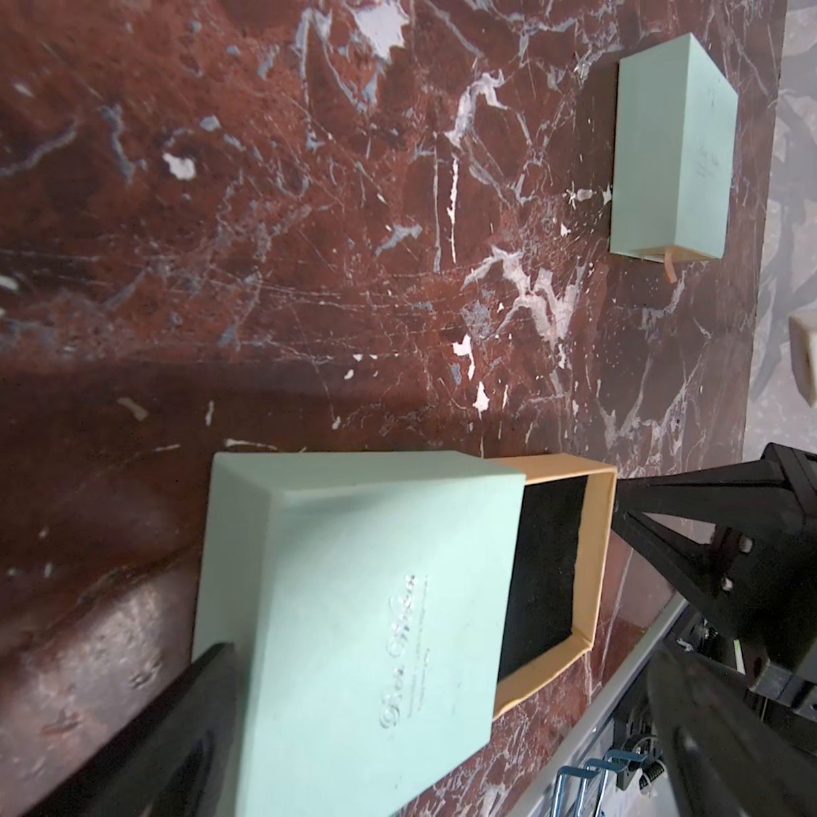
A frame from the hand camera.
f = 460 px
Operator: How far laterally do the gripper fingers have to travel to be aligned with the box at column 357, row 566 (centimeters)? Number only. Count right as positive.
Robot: -2.1
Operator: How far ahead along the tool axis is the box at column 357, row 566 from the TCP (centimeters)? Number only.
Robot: 2.0
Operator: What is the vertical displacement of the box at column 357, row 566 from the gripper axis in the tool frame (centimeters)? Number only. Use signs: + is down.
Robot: -0.7
